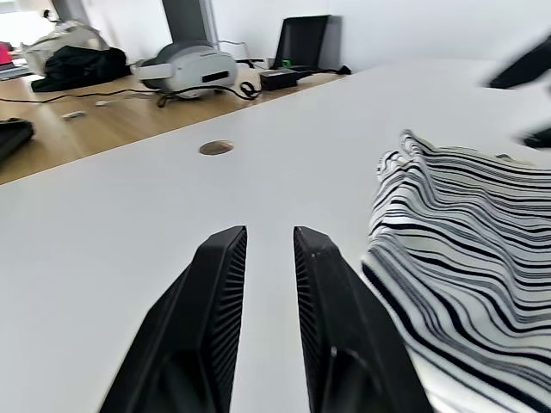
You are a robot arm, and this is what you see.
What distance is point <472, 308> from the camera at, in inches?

5.7 inches

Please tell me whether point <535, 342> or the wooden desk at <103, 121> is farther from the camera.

the wooden desk at <103, 121>

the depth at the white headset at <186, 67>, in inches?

21.8 inches

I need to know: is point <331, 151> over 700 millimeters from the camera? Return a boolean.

false

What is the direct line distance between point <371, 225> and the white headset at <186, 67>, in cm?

54.6 centimeters

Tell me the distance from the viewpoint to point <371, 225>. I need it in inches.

8.3 inches

